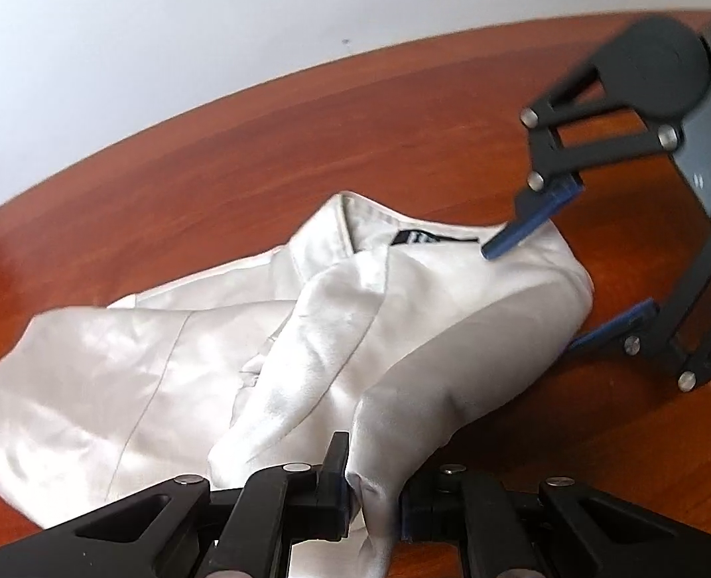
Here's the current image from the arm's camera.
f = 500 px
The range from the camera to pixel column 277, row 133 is 17.5 in.
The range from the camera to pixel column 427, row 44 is 21.0 in.
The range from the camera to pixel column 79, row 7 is 17.6 in.
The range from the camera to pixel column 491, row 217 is 11.6 in.
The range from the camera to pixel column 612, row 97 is 6.4 in.
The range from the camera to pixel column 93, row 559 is 2.4 in.
